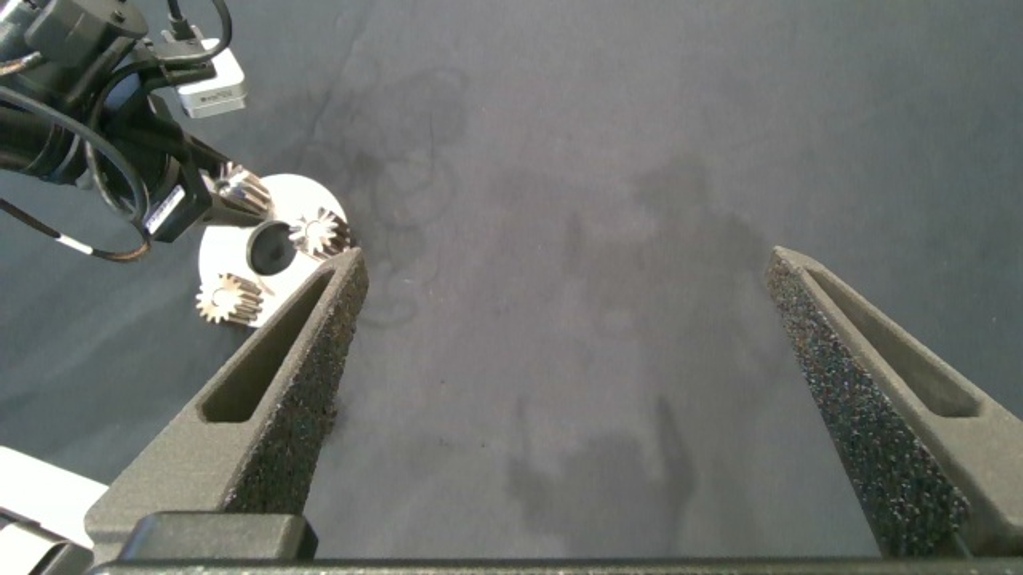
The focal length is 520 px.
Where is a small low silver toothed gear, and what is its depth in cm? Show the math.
Pixel: (229, 297)
Edges: (228, 322), (231, 273)
Apparent size = √((231 − 228)² + (322 − 273)²) = 49 px
Actual size ≈ 4.1 cm
Distance from the camera = focal length × actual size ÷ apparent size = 520 × 4.1 ÷ 49 = 43.5 cm
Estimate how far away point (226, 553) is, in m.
0.060
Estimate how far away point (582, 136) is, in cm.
44.2
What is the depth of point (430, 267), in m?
0.436
